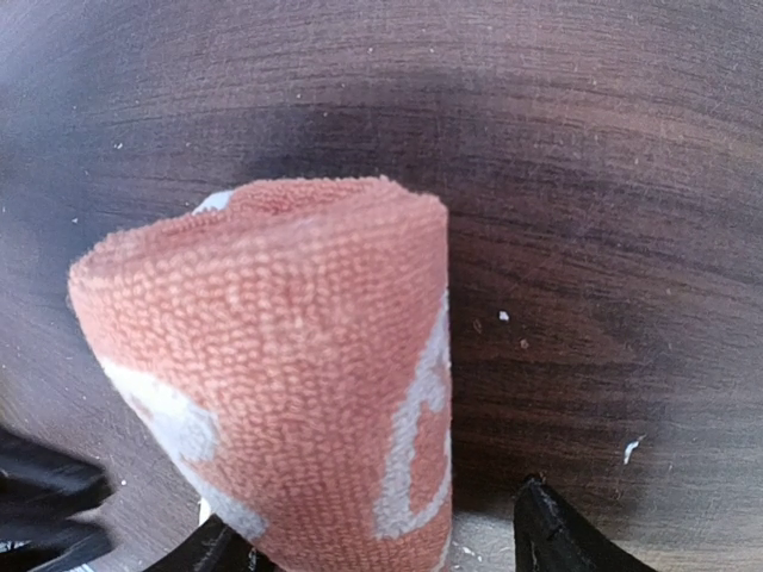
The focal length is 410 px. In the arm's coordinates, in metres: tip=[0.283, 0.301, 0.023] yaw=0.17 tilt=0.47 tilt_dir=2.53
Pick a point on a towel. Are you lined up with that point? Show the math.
Towel: pixel (268, 327)
Where the gripper would land: (409, 475)
Offset right in the image ≈ 0.003 m
Offset up in the image ≈ 0.054 m
Image right, in the arm's axes = (cos(yaw), sin(yaw)) = (cos(0.17), sin(0.17)) = (0.986, 0.169)
Image up, in the arm's axes = (-sin(yaw), cos(yaw)) = (-0.169, 0.986)
Move = offset right × image right + offset up × image up = 0.003 × (0.986, 0.169) + 0.054 × (-0.169, 0.986) = (-0.006, 0.054) m
Target = tip + move = (0.283, 0.301) + (-0.006, 0.054) = (0.277, 0.355) m
Distance to move = √((-0.006)² + 0.054²) = 0.054 m
Lined up (within 0.02 m)? 0.054 ≥ 0.02, so no
